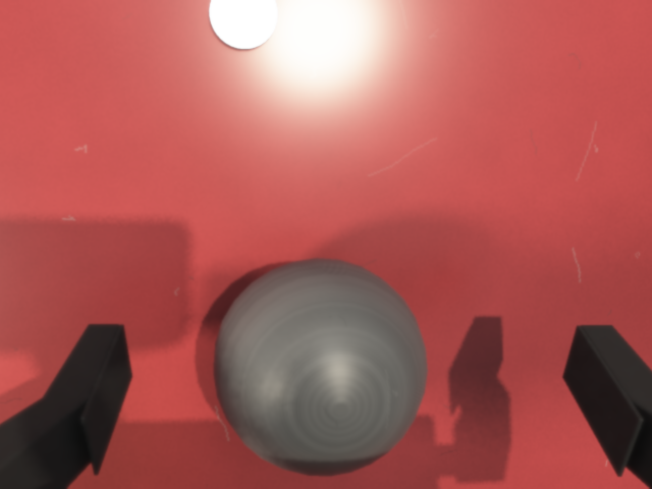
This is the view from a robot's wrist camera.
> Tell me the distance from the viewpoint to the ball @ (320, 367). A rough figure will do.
Close to 128 mm.
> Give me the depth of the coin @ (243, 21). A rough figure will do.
Maybe 161 mm.
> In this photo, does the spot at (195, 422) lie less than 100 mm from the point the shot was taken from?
No.
